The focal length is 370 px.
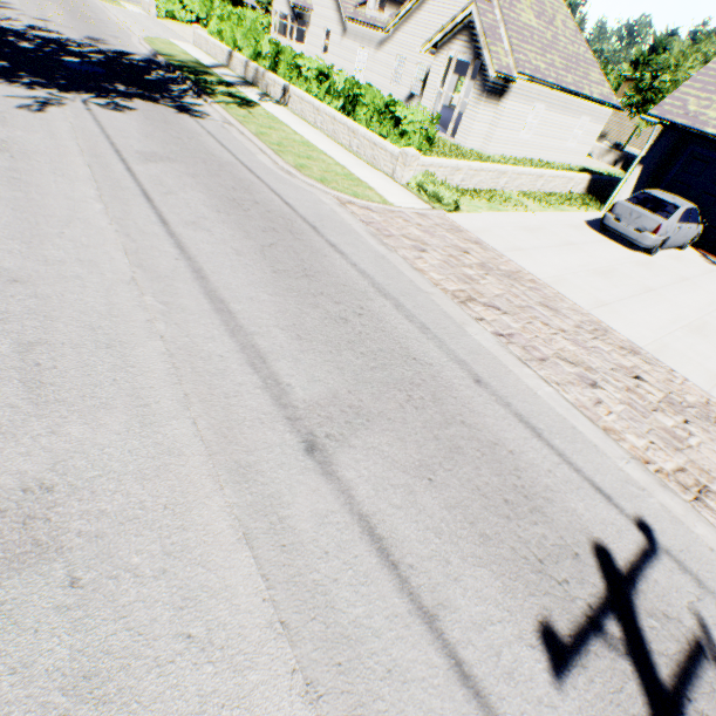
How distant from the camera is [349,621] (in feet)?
9.15

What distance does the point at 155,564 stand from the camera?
9.08 feet

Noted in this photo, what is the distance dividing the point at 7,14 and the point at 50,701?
25.2 metres

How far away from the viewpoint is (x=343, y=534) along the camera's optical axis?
3256 mm

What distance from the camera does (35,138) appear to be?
7707 millimetres

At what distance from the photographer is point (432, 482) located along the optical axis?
3.87m

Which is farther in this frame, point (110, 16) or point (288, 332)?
point (110, 16)

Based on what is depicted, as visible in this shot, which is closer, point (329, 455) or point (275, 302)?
point (329, 455)

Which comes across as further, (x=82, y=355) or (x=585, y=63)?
(x=585, y=63)

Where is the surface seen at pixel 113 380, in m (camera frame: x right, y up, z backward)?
(-2.52, -0.23, -3.87)

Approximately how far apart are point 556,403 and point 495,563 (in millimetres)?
2791

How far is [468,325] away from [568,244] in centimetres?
724

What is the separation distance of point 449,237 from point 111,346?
7534mm

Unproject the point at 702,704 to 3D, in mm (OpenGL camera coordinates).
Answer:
(2729, -2750, -2926)

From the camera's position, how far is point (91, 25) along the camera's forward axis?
62.9 feet

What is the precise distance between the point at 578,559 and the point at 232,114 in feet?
48.9

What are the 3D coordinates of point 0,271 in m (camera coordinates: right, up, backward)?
(-4.39, 1.06, -4.63)

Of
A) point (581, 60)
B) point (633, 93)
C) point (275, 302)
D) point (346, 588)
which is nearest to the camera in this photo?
point (346, 588)

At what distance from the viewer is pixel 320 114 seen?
13940mm

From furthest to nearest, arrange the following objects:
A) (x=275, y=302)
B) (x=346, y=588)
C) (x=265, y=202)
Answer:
(x=265, y=202)
(x=275, y=302)
(x=346, y=588)

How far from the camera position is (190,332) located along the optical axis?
4.65 meters

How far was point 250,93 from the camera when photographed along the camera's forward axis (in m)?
15.9

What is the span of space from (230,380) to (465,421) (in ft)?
9.40
